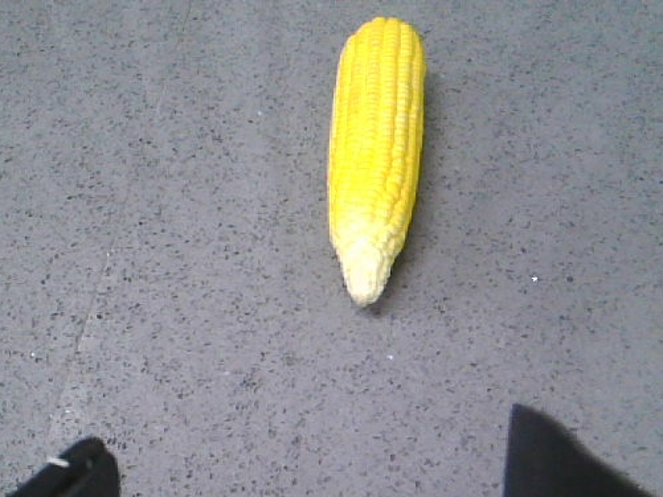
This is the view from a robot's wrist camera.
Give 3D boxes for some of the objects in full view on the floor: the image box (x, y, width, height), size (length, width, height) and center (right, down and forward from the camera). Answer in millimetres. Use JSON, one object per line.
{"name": "yellow corn cob", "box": [328, 17, 98, 290], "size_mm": [173, 46, 46], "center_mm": [22, -45, 349]}

